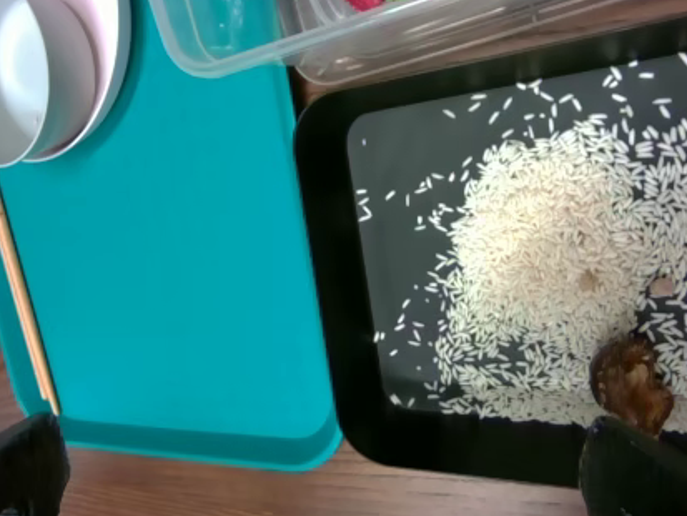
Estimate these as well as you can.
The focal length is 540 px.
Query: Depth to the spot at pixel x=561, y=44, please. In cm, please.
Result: Roughly 21.8 cm.
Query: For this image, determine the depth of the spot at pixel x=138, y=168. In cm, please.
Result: Roughly 34.9 cm.
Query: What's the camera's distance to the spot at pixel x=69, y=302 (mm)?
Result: Roughly 407 mm.
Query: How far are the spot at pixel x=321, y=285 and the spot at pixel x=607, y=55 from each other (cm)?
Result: Roughly 16.8 cm.
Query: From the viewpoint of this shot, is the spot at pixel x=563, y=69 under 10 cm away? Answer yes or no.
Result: No.
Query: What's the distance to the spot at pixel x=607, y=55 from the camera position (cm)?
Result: Roughly 22.5 cm.
